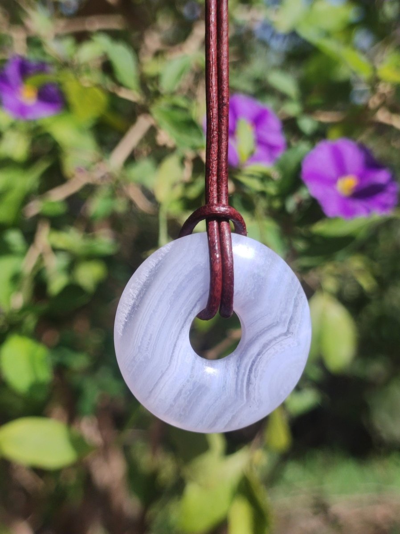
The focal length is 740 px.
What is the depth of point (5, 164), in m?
0.163
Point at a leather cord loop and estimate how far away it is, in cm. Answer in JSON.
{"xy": [214, 216], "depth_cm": 11.1}
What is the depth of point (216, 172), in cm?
11.3
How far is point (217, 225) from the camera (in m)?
0.111
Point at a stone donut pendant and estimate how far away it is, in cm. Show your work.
Location: (173, 353)
Edges: (116, 349), (310, 322)
Apparent span = √((310 - 116)² + (349 - 322)²) = 196 px
Physical span ≈ 3.0 cm
Distance = focal length × physical span / apparent span = 740 × 3.0 / 196 = 11.3 cm
